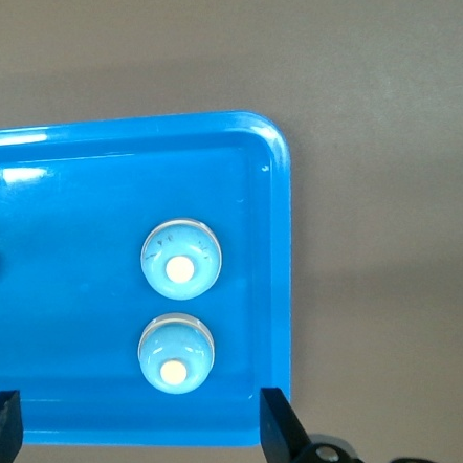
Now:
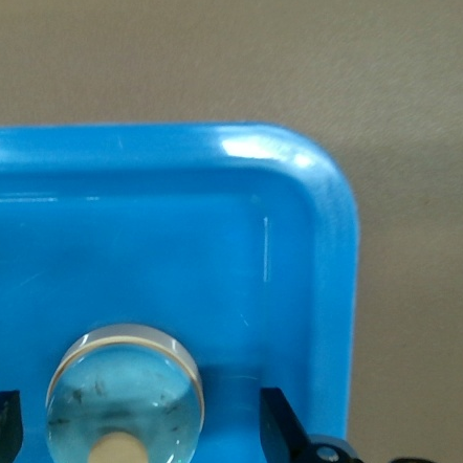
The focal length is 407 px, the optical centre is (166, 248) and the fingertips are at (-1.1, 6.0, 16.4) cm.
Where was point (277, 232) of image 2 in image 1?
[252, 166]
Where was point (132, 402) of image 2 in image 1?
[185, 242]
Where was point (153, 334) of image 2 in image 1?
[193, 220]
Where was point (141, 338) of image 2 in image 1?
[187, 221]
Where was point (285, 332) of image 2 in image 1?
[259, 216]
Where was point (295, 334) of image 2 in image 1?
[263, 215]
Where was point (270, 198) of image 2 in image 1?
[248, 148]
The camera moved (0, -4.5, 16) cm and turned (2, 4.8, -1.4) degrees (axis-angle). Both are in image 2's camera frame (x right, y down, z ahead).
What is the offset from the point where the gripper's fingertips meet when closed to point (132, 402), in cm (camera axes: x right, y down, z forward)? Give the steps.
Same point in image 1: (185, 242)
Lens distortion: small
With the camera's turn undone = (185, 242) rotated by (-2, -4.8, 1.4) degrees = (151, 256)
Shift in y = 256 - 402 = -146 px
Pixels from centre = 256 - 248 = 8 px
Depth = (focal length × move down - pixels from centre × move ahead) / shift = (407 × (-4.5) - 8 × 16) / (-146) = (-1831.5 - 128) / (-146) = -1959.5 / (-146) = 13.4 cm
Right of the camera = (x - centre x) × depth / focal length = (132 - 166) × 13.4 / 407 = -1.1 cm
Down from the camera = (y - centre y) × depth / focal length = (402 - 248) × 13.4 / 407 = 5.1 cm
Offset = (right, down, depth) - fingertips = (-1.1, 5.1, 13.4) - (-1.1, 6.0, 16.4) = (0.0, -0.9, -3.0) cm
Between the fingers? maybe
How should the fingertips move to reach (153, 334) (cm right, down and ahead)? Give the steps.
Same point in image 1: (193, 220)
Lens distortion: small
With the camera's turn undone = (193, 220) rotated by (-2, -4.8, 1.4) degrees = (159, 235)
Shift in y = 235 - 334 = -99 px
Pixels from centre = 235 - 248 = -13 px
Depth = (focal length × move down - pixels from centre × move ahead) / shift = (407 × (-4.5) - (-13) × 16) / (-99) = (-1831.5 - (-208)) / (-99) = -1623.5 / (-99) = 16.4 cm
Right of the camera = (x - centre x) × depth / focal length = (153 - 166) × 16.4 / 407 = -0.5 cm
Down from the camera = (y - centre y) × depth / focal length = (334 - 248) × 16.4 / 407 = 3.5 cm
Offset = (right, down, depth) - fingertips = (-0.5, 3.5, 16.4) - (-1.1, 6.0, 16.4) = (0.6, -2.5, 0.0) cm
Between the fingers? no
